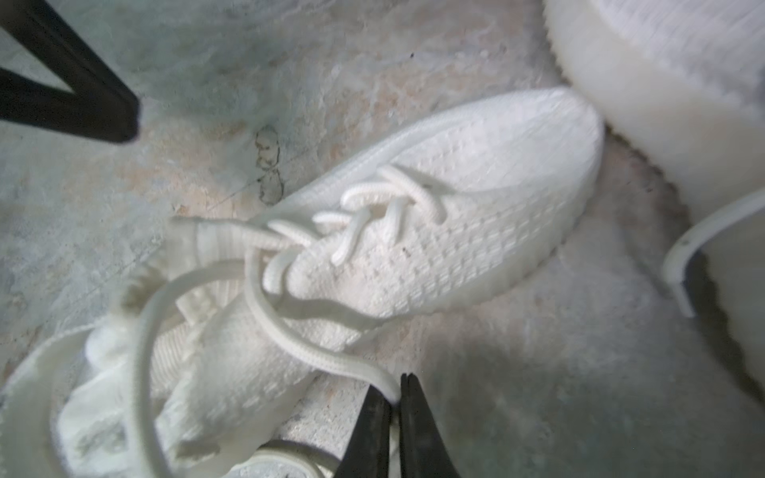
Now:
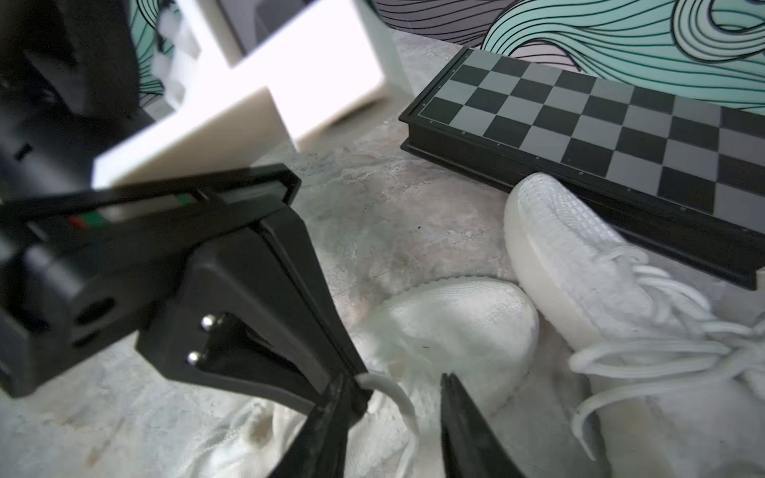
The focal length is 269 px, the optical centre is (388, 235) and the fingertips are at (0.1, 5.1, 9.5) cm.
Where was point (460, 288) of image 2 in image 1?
[478, 106]
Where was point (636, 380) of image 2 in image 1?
out of view
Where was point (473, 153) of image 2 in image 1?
out of view
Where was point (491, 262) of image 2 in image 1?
[519, 86]
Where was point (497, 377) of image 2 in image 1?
[540, 214]
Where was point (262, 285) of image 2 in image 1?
out of view
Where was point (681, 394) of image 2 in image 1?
out of view
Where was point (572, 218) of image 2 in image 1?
out of view
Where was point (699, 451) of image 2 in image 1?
out of view
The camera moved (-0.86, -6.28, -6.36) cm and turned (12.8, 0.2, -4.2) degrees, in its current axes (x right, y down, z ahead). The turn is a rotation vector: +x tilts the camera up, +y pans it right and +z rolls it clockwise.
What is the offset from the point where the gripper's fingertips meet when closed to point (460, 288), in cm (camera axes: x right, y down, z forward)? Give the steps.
Match in image 1: (478, 106)
Lens distortion: small, but non-square pixels can throw off triangulation
Estimated depth ≈ 19.9 cm
Right of the camera ≈ 5.3 cm
Down from the camera ≈ 3.6 cm
From the fingertips = (right, down, depth) - fingertips = (5.3, 3.6, 19.9) - (0.1, 5.1, 9.5) = (5.2, -1.5, 10.4) cm
Between the fingers? no
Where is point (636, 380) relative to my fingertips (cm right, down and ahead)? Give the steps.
Match in image 1: out of view, so can't triangulate
Estimated depth ≈ 12.7 cm
Right of the camera ≈ 11.7 cm
Down from the camera ≈ 6.4 cm
From the fingertips = (right, down, depth) - fingertips = (11.7, 6.4, 12.7) - (0.1, 5.1, 9.5) = (11.6, 1.3, 3.2) cm
Between the fingers? no
